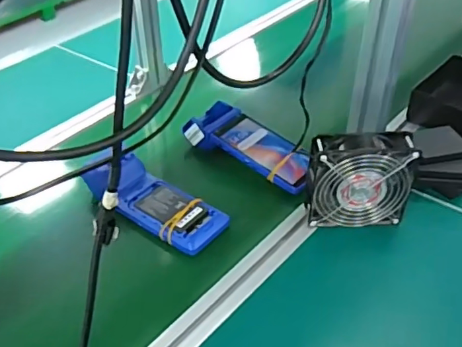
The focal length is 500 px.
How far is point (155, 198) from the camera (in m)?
0.654
